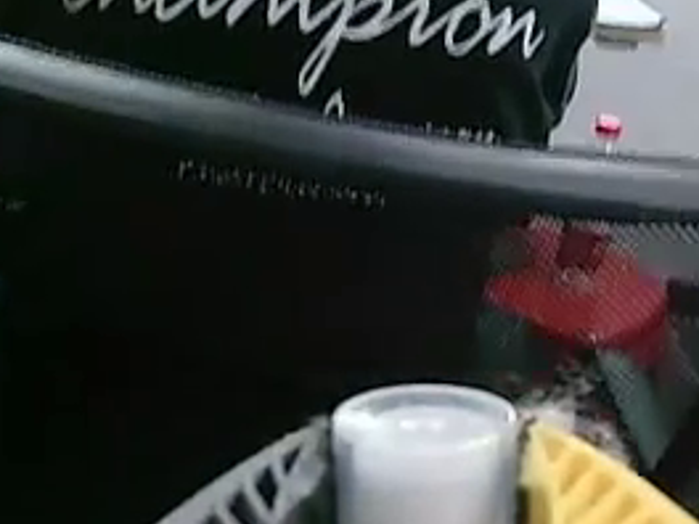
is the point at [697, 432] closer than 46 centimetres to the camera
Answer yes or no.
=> no
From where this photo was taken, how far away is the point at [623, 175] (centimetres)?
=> 44.6 centimetres.
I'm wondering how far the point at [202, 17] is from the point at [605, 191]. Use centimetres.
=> My estimate is 28.8 centimetres.
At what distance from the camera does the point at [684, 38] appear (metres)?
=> The depth is 1.998 metres.
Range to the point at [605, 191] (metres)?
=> 0.443 metres from the camera.
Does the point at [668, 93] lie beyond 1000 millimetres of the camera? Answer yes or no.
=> yes
